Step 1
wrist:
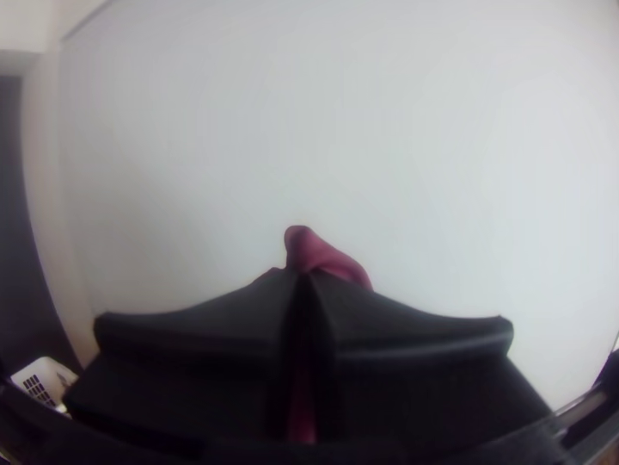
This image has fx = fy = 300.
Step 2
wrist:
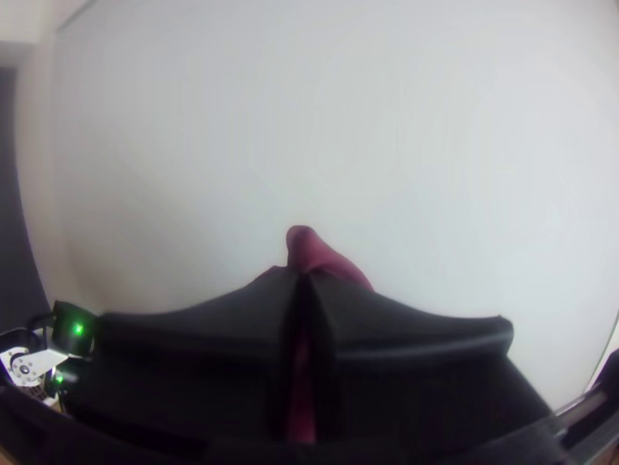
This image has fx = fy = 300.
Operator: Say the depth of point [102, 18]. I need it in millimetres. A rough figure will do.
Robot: 542 mm.
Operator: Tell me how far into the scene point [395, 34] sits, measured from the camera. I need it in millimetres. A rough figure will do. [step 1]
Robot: 429 mm.
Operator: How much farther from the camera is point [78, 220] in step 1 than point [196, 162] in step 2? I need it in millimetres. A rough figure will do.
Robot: 217 mm.
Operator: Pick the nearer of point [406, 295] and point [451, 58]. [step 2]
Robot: Point [451, 58].
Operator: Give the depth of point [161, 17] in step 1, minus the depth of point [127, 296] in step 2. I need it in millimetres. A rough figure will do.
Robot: -271 mm.
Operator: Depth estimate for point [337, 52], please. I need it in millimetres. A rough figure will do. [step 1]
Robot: 468 mm.
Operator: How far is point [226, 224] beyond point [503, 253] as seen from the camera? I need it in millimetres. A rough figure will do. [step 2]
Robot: 123 mm.
